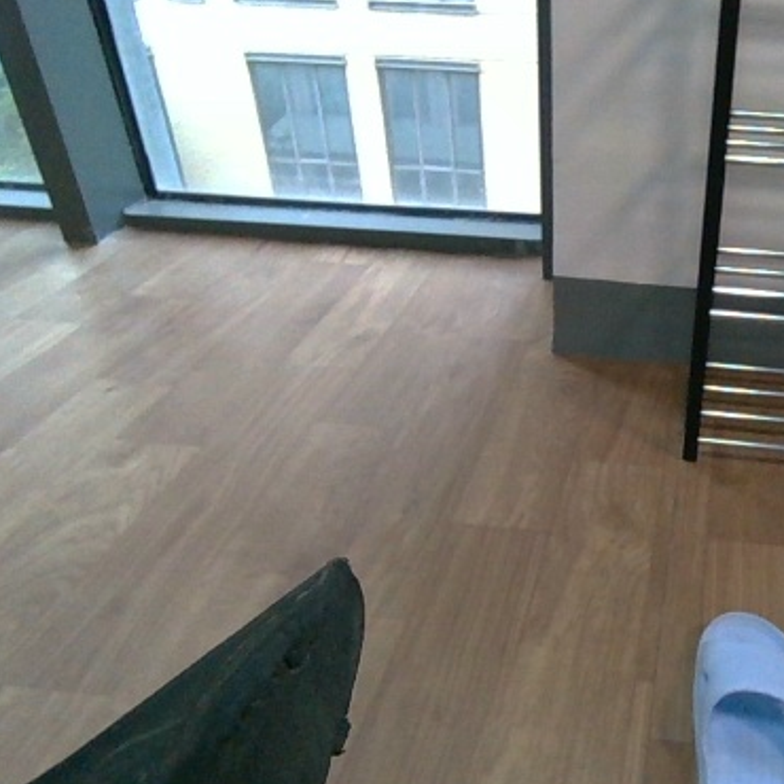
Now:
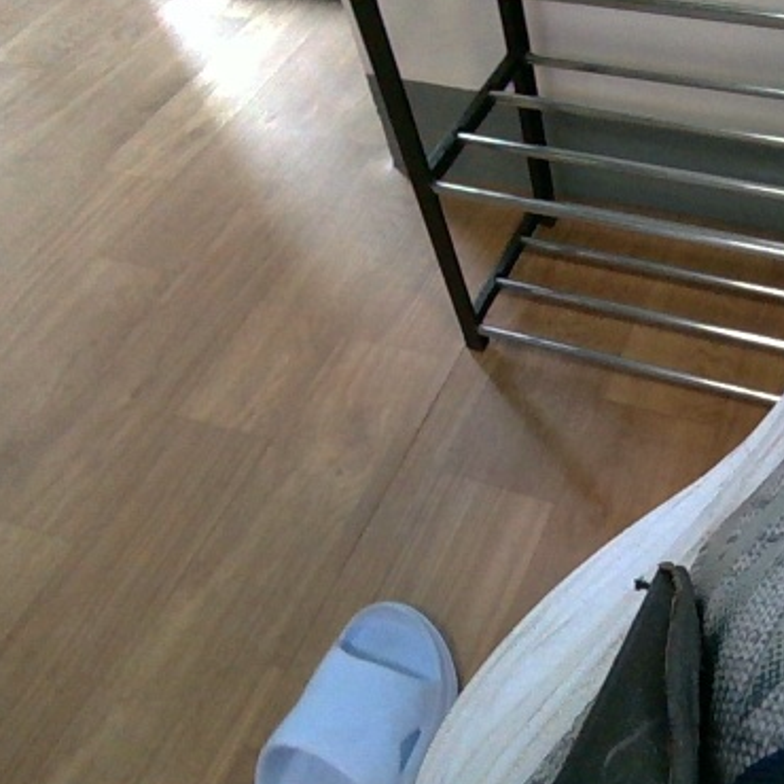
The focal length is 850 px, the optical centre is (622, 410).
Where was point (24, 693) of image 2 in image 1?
out of view
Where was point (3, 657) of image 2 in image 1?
out of view
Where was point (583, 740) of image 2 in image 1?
on the gripper
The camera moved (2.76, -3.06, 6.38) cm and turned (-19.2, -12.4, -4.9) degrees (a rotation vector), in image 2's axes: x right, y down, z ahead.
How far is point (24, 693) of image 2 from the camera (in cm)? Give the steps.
Match in image 1: out of view, so can't triangulate
Estimated depth: about 69.7 cm
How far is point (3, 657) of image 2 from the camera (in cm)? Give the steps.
Match in image 1: out of view, so can't triangulate
Estimated depth: about 71.6 cm
